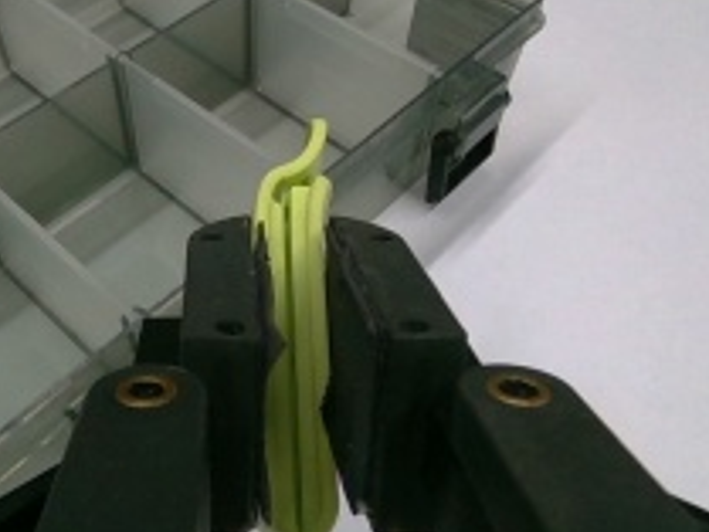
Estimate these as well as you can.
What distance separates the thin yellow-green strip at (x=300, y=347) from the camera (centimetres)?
Depth: 9.2 cm.
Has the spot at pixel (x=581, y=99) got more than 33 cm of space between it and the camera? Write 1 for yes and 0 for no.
0
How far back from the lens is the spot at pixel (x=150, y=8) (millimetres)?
That's 241 mm.
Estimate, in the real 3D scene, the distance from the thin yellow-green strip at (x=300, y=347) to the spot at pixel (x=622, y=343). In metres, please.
Looks like 0.124 m.
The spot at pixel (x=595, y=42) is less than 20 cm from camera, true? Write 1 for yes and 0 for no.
0
